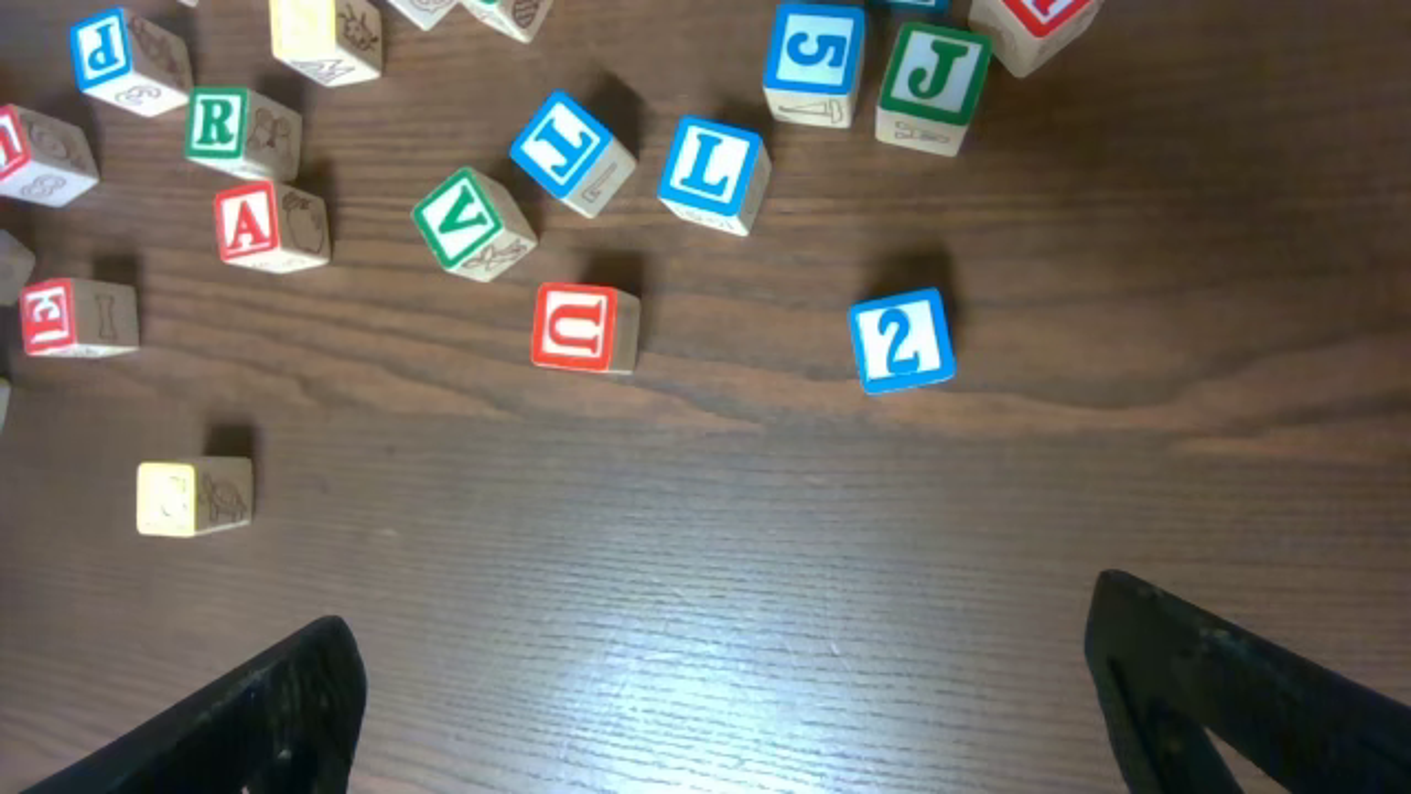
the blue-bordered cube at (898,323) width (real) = 1.1 inches.
